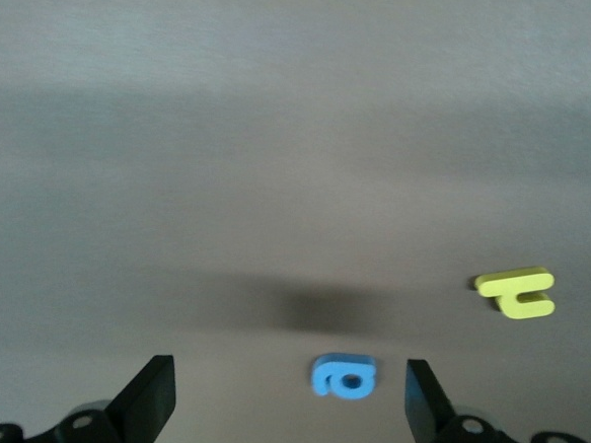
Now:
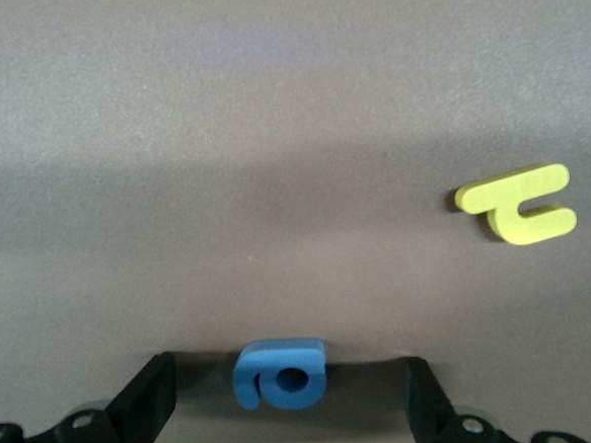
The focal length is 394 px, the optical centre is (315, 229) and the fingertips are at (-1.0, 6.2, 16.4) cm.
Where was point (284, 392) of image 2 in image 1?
[346, 388]
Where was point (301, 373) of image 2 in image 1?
[358, 377]
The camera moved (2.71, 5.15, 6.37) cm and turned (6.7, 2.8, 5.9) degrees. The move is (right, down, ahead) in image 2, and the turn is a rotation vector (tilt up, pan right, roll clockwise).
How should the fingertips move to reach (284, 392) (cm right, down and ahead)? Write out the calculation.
Match in image 1: (346, 388)
Lens distortion: small
With the camera's turn undone = (346, 388) rotated by (-6.7, -2.8, -5.9) degrees = (347, 440)
Parallax in x = 347 − 284 = 63 px
Pixels from centre = 347 − 315 = 32 px
Depth = (focal length × move right − pixels from centre × move ahead) / parallax = (394 × 2.71 − 32 × 6.37) / 63 = (1067.74 − 203.84) / 63 = 863.9 / 63 = 13.7 cm
Right of the camera = (x − centre x) × depth / focal length = (284 − 315) × 13.7 / 394 = -1.1 cm
Down from the camera = (y − centre y) × depth / focal length = (392 − 229) × 13.7 / 394 = 5.7 cm
From the fingertips = (right, down, depth) − fingertips = (-1.1, 5.7, 13.7) − (-1.0, 6.2, 16.4) = (-0.1, -0.5, -2.7) cm
Between the fingers? maybe
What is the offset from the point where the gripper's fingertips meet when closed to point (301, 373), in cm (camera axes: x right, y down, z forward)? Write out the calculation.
Match in image 1: (358, 377)
Lens distortion: small
With the camera's turn undone = (358, 377) rotated by (-6.7, -2.8, -5.9) degrees = (358, 427)
Parallax in x = 358 − 301 = 57 px
Pixels from centre = 358 − 315 = 43 px
Depth = (focal length × move right − pixels from centre × move ahead) / parallax = (394 × 2.71 − 43 × 6.37) / 57 = (1067.74 − 273.91) / 57 = 793.83 / 57 = 13.9 cm
Right of the camera = (x − centre x) × depth / focal length = (301 − 315) × 13.9 / 394 = -0.5 cm
Down from the camera = (y − centre y) × depth / focal length = (373 − 229) × 13.9 / 394 = 5.1 cm
From the fingertips = (right, down, depth) − fingertips = (-0.5, 5.1, 13.9) − (-1.0, 6.2, 16.4) = (0.5, -1.1, -2.5) cm
Between the fingers? maybe
